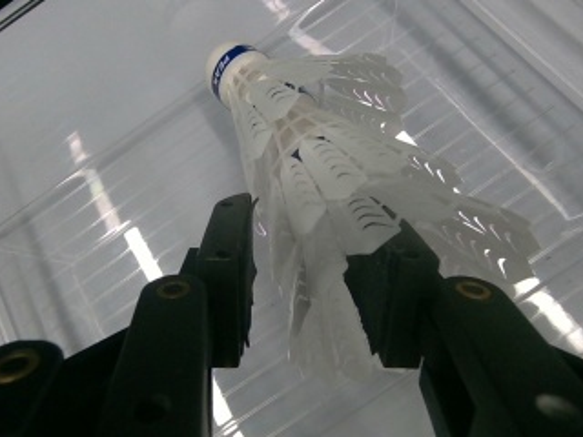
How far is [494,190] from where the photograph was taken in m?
0.156

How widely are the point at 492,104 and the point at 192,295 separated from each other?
0.151 metres

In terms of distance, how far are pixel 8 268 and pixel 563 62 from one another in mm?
261

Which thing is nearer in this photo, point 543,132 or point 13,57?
point 543,132

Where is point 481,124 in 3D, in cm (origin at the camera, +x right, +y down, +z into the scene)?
(7.7, -3.8, 16.4)

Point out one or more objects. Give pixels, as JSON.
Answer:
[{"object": "shuttlecock", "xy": [321, 164]}]

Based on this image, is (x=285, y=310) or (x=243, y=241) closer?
(x=243, y=241)

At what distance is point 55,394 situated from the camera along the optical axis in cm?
5.3

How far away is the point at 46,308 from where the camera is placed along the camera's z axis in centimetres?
17.1

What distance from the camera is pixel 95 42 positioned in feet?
0.681

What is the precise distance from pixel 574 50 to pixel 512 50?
0.89 inches

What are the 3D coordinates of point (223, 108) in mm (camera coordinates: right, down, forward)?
(-32, -51, 183)

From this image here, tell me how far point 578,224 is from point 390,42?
0.346 ft

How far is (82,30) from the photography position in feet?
0.694

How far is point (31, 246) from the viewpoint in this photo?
18.1 centimetres

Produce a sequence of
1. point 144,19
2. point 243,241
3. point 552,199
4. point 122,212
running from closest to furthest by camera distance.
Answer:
1. point 243,241
2. point 552,199
3. point 122,212
4. point 144,19

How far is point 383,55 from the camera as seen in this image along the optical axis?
176mm

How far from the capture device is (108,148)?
0.189 metres
